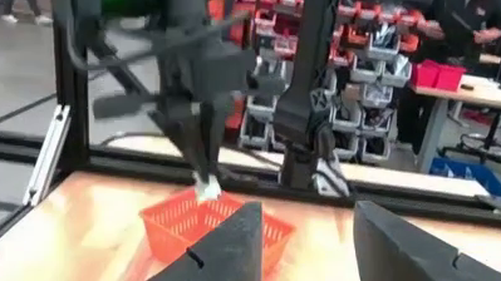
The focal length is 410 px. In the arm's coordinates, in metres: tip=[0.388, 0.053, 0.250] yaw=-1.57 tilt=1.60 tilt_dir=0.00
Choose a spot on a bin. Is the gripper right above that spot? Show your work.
Bin: pixel (192, 227)
Spot straight below the gripper: below the picture
Error right in the picture ~ -0.081 m
Error up in the picture ~ 0.370 m
Picture right, in the arm's axes = (cos(yaw), sin(yaw)) = (cos(-1.57), sin(-1.57)) = (0.001, -1.000)
Picture up, in the arm's axes = (-sin(yaw), cos(yaw)) = (1.000, 0.001)
Move = error right * picture right + error up * picture up = -0.081 * (0.001, -1.000) + 0.370 * (1.000, 0.001) = (0.370, 0.081) m
Goal = tip + move = (0.388, 0.053) + (0.370, 0.081) = (0.758, 0.134) m
Length of the move = sqrt(0.370**2 + 0.081**2) = 0.379 m
Lined up (within 0.02 m)? 0.379 >= 0.02, so no
